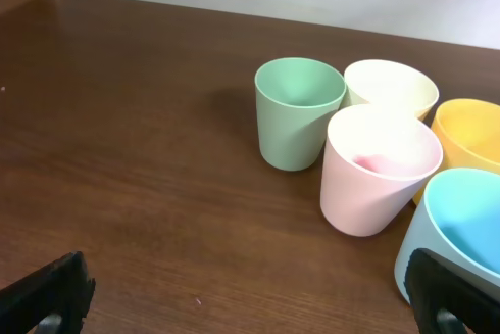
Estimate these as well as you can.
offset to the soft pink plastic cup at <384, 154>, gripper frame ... 4 in right / 2 in down / 7 in forward.
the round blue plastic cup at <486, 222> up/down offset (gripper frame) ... 3 in down.
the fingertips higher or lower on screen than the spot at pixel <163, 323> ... Higher.
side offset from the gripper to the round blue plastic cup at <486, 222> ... 6 in right.
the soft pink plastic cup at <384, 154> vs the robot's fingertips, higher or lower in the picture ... Higher.
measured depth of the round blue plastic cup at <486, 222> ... 9 in.
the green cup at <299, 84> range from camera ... 12 in.
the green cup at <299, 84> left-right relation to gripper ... Right.
